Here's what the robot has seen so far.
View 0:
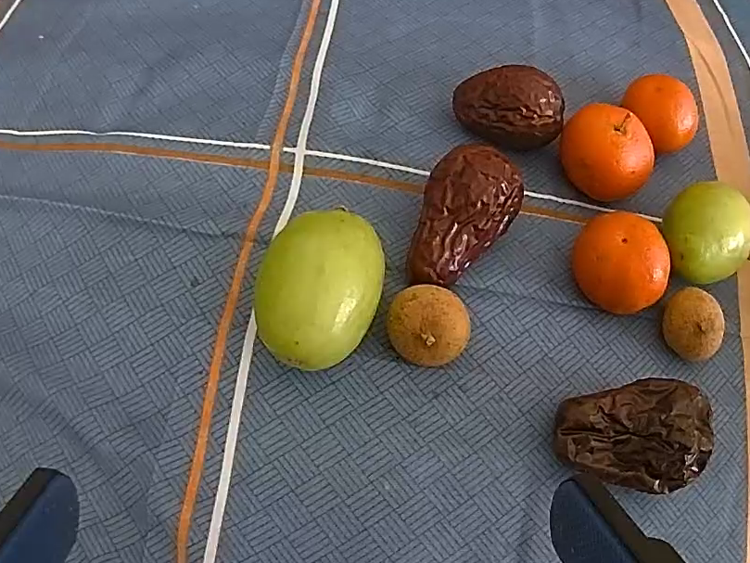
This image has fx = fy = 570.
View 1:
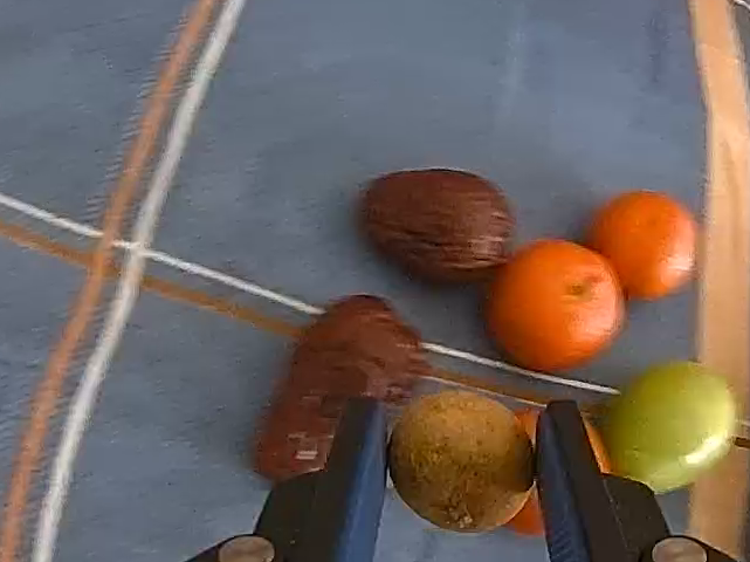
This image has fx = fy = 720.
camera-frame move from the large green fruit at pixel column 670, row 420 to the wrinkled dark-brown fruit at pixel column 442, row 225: 2.5 inches to the left, 2.1 inches up and 0.3 inches forward
